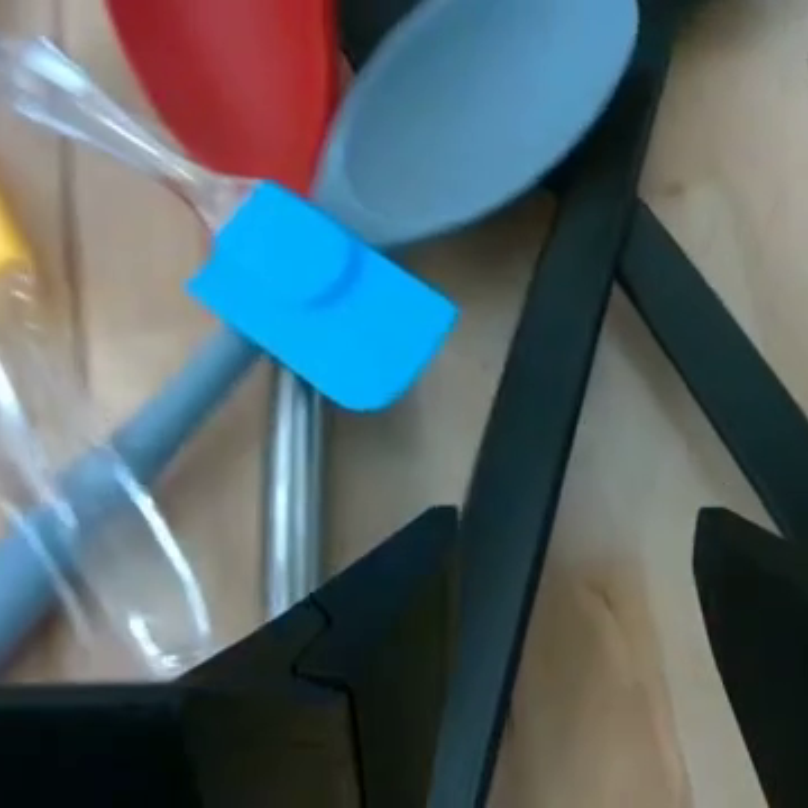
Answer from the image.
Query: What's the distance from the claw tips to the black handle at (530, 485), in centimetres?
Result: I estimate 5.1 centimetres.
